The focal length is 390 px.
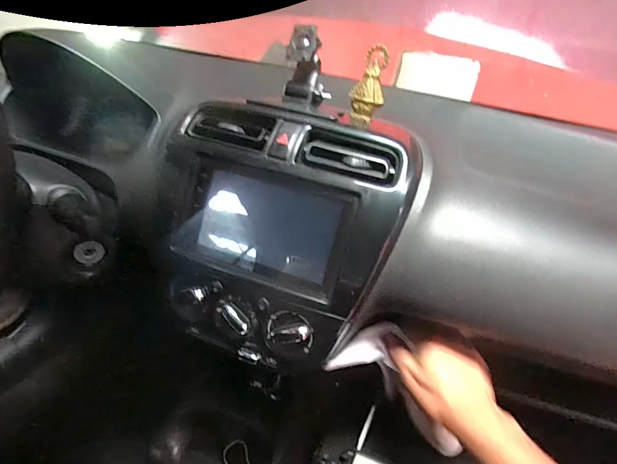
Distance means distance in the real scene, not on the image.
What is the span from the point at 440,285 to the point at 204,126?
0.313 metres

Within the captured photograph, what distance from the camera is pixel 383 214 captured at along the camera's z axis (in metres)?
0.391

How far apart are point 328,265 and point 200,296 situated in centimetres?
15.4

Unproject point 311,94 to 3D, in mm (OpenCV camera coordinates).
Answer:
(4, -158, 451)

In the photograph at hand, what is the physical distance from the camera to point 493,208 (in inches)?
16.22

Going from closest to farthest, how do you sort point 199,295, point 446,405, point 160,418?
point 446,405, point 199,295, point 160,418

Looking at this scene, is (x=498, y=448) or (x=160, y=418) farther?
(x=160, y=418)

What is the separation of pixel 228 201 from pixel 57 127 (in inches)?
16.77

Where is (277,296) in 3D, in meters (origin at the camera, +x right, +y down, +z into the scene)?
(-0.033, 0.069, 0.416)

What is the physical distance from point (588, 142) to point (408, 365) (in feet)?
1.392

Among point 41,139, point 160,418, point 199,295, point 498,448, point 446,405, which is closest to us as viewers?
point 498,448

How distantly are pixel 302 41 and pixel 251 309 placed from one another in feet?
0.995

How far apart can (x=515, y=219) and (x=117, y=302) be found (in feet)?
1.757

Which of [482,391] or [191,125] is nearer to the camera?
[482,391]

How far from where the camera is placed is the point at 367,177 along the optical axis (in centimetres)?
40.0

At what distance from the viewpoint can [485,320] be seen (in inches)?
15.23

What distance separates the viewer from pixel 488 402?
0.393 metres

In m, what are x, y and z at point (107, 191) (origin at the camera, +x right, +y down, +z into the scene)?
(-0.280, -0.056, 0.543)

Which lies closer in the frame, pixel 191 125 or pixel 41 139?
pixel 191 125

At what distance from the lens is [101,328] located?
1.847 ft

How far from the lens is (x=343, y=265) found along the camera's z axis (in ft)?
1.321

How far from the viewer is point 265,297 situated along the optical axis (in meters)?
0.420

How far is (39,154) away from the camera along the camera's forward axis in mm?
527
